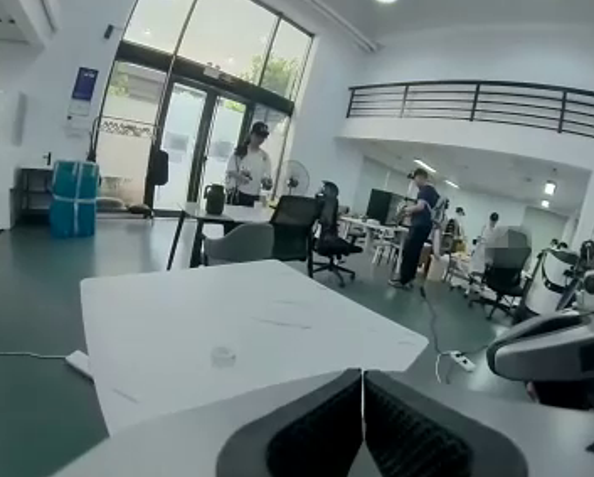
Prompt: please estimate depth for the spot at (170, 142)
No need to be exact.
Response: 4.27 metres.

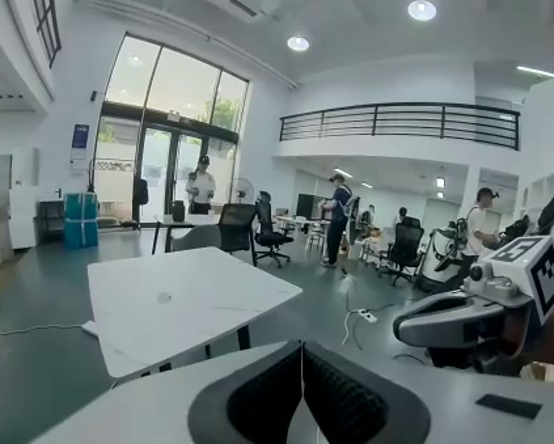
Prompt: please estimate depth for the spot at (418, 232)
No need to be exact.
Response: 2.97 metres.

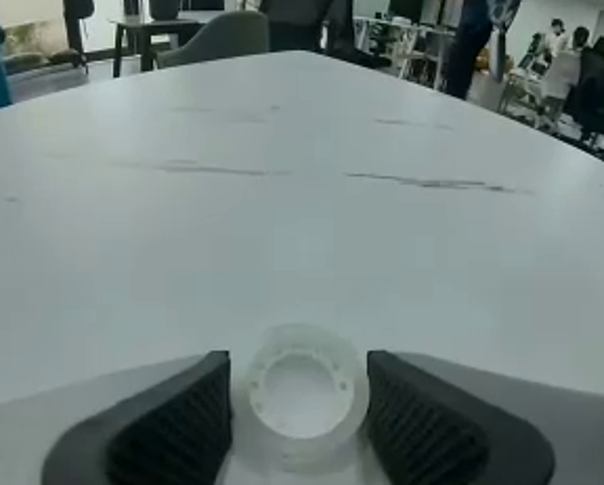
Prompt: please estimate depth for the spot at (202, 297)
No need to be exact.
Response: 0.14 metres.

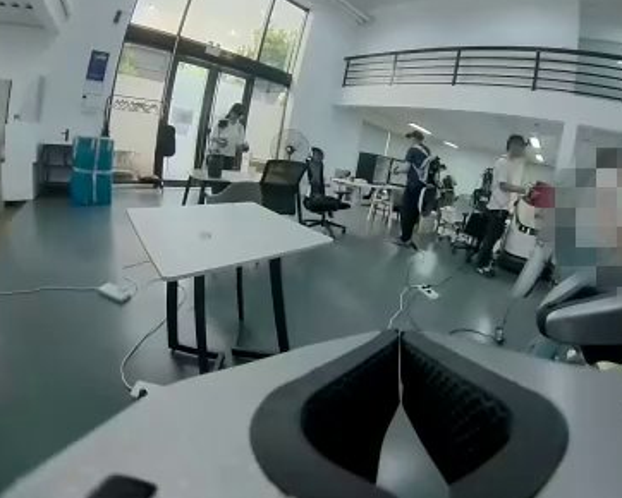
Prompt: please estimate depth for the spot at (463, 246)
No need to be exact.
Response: 3.51 metres.

